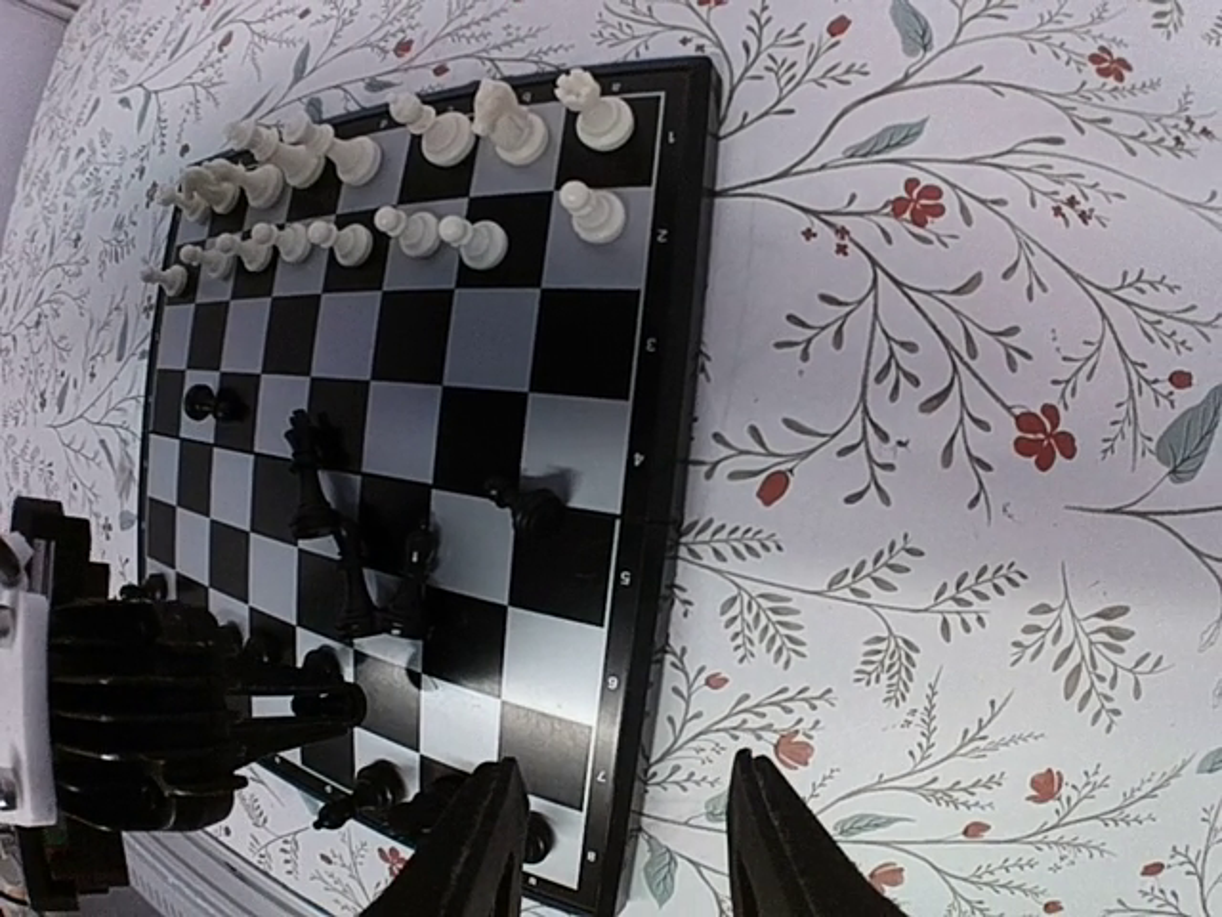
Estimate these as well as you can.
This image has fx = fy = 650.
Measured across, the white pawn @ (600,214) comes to 1.5 centimeters.
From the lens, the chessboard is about 18.9 centimeters away.
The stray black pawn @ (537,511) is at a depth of 17.5 centimeters.
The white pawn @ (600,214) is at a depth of 17.4 centimeters.
